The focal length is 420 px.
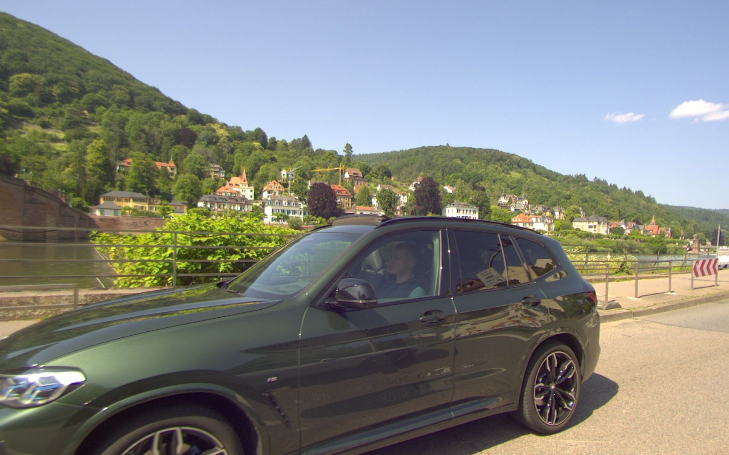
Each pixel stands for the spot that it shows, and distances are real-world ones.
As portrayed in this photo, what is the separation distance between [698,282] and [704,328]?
268 inches

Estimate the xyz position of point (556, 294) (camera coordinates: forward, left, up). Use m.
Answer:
(3.40, -1.57, -0.53)

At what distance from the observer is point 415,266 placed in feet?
10.9

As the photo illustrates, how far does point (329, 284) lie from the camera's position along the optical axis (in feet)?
8.43

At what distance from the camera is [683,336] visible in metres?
6.46

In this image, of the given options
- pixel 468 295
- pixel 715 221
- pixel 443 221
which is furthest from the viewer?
pixel 715 221

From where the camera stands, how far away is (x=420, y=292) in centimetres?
314

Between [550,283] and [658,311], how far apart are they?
24.0 ft

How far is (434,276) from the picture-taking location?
3381 millimetres

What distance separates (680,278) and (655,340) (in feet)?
31.1

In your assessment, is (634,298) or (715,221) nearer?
(634,298)

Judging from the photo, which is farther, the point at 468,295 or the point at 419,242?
the point at 419,242

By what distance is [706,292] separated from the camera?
11442 mm

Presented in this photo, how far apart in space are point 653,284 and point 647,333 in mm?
6696

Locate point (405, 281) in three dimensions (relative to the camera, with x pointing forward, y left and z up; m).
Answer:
(3.29, -0.33, -0.41)

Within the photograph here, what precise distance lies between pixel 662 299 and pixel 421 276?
9.48m

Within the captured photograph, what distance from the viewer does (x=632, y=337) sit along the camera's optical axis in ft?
21.2

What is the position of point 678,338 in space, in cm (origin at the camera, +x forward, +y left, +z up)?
(632, -481, -163)

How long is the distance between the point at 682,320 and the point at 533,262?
261 inches

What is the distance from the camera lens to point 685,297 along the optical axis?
10.7m

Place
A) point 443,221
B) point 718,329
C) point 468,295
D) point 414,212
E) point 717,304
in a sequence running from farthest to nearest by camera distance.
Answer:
1. point 717,304
2. point 718,329
3. point 414,212
4. point 443,221
5. point 468,295

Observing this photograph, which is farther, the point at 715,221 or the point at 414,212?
the point at 715,221

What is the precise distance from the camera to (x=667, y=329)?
6.97 metres
